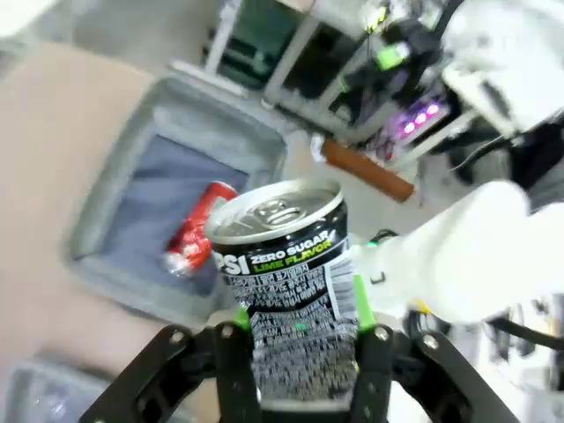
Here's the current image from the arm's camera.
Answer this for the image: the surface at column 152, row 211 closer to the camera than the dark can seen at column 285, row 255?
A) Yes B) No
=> B) No
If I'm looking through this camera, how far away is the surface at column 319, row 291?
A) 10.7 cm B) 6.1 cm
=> A) 10.7 cm
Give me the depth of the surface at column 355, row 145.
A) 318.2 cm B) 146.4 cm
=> B) 146.4 cm
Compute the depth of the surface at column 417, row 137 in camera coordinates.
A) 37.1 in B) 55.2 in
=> B) 55.2 in
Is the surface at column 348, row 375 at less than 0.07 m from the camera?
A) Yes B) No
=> B) No
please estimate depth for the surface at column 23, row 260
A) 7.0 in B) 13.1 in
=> B) 13.1 in
